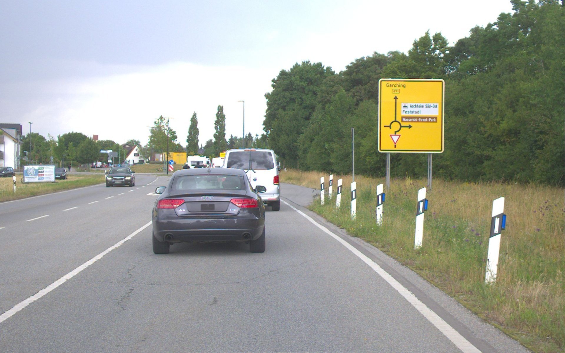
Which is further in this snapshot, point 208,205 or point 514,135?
point 514,135

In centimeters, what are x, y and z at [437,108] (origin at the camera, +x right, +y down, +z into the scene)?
(627, -255, 4035)

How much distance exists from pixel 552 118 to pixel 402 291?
3248cm

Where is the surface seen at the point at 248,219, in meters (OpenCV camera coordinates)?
(-0.49, 0.70, 15.48)

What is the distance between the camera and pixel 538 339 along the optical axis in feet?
28.3

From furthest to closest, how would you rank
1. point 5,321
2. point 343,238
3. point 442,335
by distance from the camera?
1. point 343,238
2. point 5,321
3. point 442,335

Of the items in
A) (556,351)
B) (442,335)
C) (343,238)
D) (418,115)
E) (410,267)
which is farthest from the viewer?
(418,115)

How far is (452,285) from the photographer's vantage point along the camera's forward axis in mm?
11928

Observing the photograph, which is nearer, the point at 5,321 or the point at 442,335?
the point at 442,335

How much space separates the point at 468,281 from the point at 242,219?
4216 mm

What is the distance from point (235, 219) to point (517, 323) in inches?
278

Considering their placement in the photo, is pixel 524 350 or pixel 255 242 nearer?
pixel 524 350

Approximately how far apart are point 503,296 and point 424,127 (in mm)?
29977

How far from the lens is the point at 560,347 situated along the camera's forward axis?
8.27m

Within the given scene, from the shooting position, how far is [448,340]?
8578 millimetres

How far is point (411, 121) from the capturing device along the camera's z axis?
132 feet

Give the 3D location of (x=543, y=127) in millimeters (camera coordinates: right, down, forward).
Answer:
(11138, -1901, 42758)

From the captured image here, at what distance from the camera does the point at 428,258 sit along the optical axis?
50.2ft

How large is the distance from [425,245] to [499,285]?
5212 mm

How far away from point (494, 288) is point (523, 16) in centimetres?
7037

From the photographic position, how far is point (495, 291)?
1095 centimetres

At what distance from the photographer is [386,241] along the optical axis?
61.0 feet

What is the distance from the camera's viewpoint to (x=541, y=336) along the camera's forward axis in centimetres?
875
